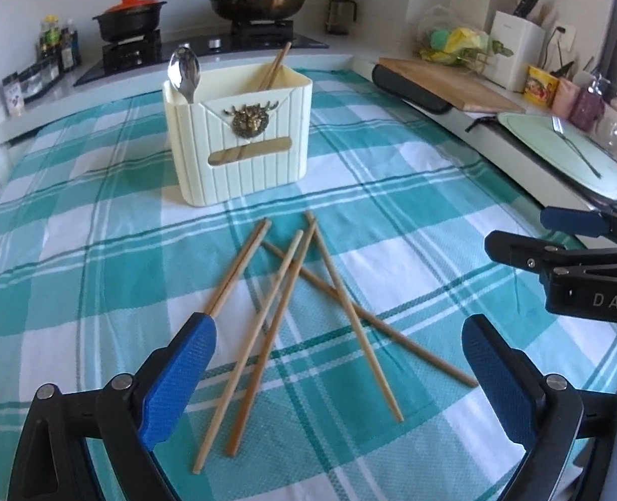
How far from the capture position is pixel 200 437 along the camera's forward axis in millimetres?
177

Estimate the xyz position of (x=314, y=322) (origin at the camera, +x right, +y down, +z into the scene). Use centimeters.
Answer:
(0.4, 5.8, 24.9)

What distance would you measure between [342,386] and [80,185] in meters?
0.435

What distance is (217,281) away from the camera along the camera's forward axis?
0.272 m

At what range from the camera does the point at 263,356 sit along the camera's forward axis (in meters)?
0.220

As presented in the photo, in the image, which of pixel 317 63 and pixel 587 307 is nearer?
pixel 587 307

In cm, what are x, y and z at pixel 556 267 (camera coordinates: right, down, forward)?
(10.4, 0.9, 10.1)

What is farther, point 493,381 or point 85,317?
point 85,317

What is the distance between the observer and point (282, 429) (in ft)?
0.612

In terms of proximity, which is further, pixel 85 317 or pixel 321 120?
pixel 321 120

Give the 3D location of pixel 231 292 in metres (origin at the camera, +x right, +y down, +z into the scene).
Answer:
(-0.068, 0.037, 0.265)

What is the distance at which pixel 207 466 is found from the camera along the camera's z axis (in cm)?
16.3

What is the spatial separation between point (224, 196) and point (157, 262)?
0.365 feet

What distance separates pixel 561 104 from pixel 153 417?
1043 mm

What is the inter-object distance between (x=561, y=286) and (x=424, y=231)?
0.240 m

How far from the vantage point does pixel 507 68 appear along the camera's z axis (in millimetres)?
672

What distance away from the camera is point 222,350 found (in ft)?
0.745

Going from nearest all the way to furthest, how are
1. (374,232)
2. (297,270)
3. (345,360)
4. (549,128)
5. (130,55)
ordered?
(345,360)
(297,270)
(374,232)
(549,128)
(130,55)

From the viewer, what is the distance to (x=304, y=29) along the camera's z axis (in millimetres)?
1098

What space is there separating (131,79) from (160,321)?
0.627 metres

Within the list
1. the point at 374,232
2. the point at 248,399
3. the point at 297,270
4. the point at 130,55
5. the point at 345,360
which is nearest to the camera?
the point at 248,399

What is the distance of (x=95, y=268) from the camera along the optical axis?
0.268m

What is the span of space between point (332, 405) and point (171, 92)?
36.9cm
